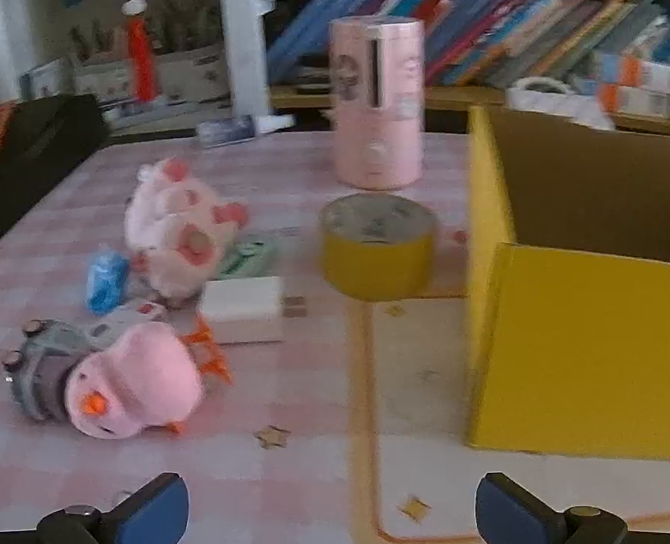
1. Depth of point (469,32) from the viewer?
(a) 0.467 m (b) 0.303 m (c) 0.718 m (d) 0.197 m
(c) 0.718 m
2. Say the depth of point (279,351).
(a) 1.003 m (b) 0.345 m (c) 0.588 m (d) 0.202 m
(b) 0.345 m
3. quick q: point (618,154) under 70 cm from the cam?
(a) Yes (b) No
(a) Yes
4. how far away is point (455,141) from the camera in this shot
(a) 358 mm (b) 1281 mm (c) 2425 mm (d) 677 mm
(d) 677 mm
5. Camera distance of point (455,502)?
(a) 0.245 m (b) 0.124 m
(a) 0.245 m
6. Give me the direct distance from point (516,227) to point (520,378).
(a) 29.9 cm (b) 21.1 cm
(b) 21.1 cm
